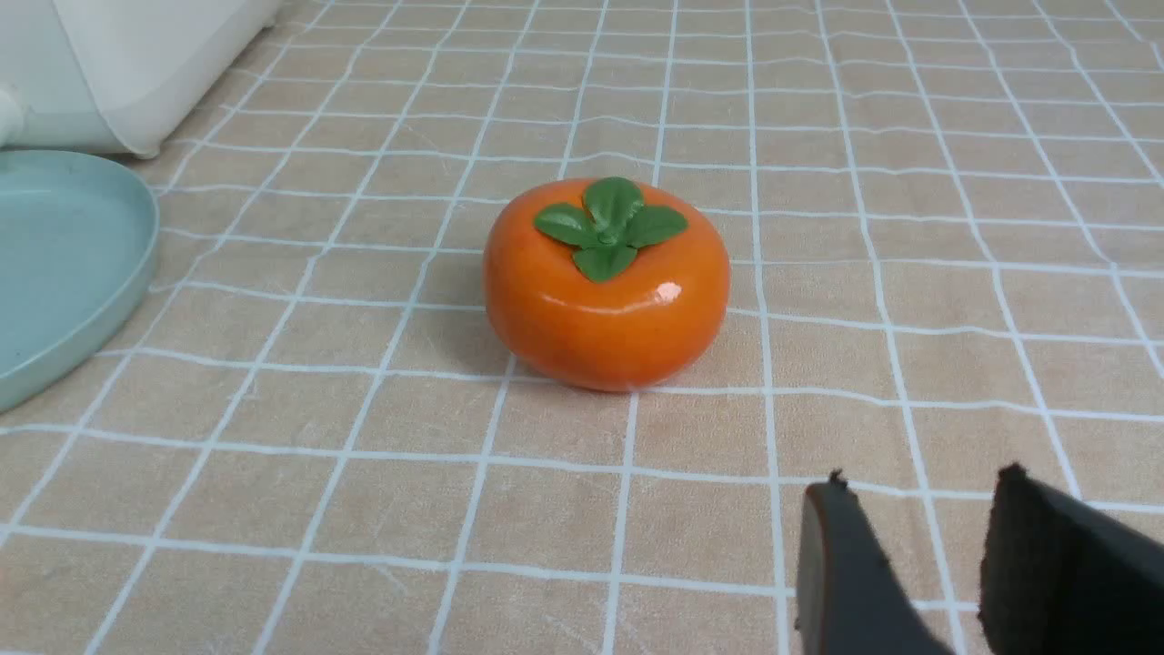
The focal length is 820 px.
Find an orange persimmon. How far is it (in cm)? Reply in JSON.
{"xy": [606, 282], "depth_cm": 26.8}
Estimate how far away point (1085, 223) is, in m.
0.371
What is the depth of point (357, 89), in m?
0.494
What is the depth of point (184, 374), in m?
0.316
